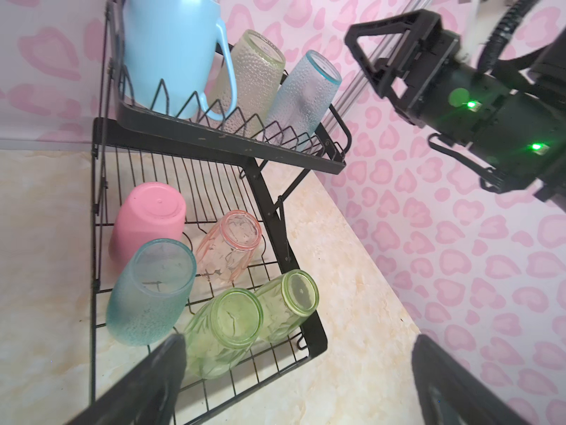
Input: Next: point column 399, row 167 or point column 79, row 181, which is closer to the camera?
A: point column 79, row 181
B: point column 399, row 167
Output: A
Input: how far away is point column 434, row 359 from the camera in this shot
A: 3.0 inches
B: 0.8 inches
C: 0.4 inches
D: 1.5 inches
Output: A
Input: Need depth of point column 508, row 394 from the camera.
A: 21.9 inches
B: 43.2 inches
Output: A
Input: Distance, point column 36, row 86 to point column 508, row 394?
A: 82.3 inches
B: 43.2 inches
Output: B
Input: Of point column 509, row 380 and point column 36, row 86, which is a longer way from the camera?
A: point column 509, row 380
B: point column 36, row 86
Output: A
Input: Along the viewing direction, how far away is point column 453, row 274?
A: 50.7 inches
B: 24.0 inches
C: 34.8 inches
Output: B
